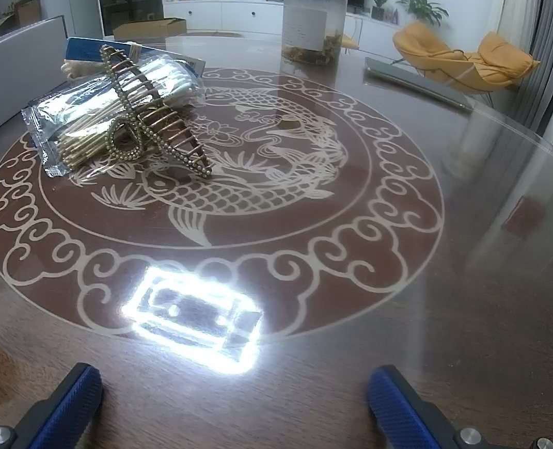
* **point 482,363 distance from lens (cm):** 11.4
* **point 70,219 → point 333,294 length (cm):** 13.9
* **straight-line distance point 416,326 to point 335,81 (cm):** 29.8
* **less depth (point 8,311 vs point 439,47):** point 8,311
